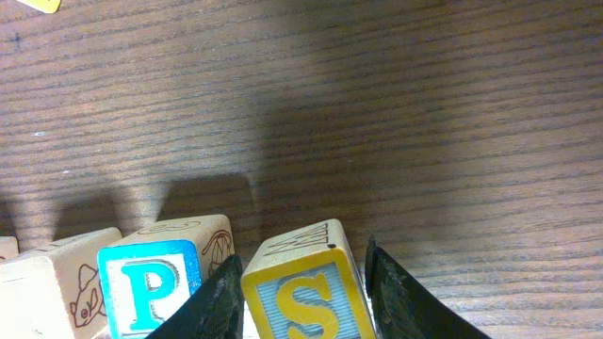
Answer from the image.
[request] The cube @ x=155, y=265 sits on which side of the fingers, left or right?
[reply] Left
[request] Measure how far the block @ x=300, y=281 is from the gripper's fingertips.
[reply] 0.017 m
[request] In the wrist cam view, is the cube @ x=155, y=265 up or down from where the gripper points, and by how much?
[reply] 0.013 m up
